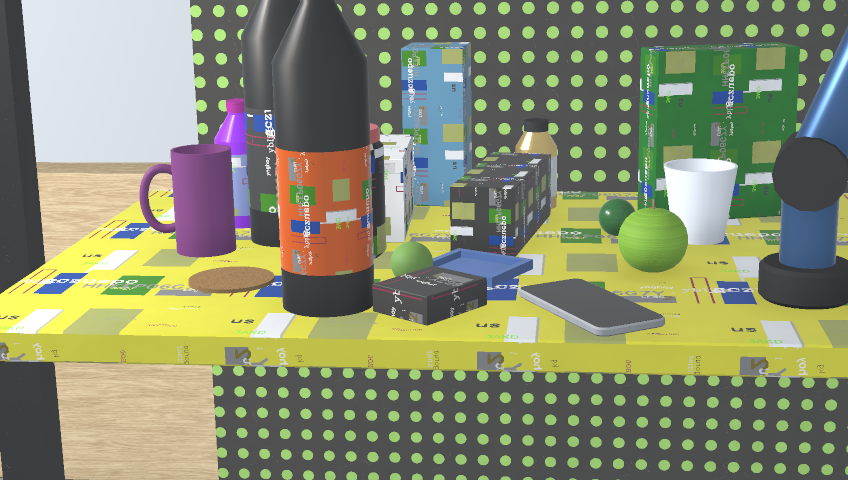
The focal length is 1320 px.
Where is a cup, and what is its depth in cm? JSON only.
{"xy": [701, 196], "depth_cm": 143.8}
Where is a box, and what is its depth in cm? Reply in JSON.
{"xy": [717, 116], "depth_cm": 154.1}
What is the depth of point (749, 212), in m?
1.58
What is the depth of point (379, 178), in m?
1.41
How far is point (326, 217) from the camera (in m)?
1.20
